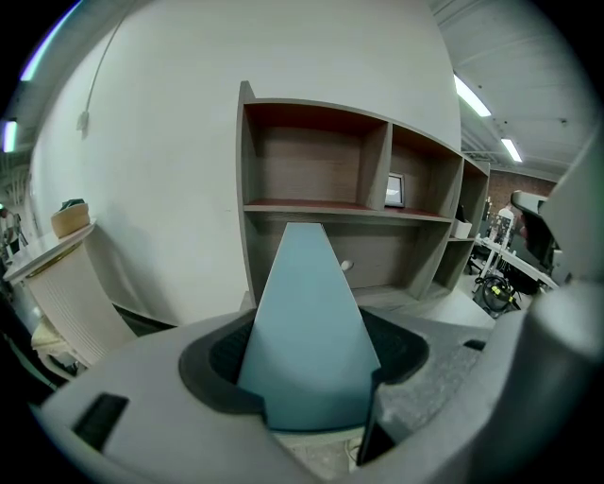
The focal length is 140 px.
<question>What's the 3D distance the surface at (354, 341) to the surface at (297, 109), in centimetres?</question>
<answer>36.0 centimetres.</answer>
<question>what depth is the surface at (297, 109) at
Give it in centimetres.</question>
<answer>22.3 centimetres.</answer>
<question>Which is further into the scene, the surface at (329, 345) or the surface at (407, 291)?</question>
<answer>The surface at (407, 291).</answer>
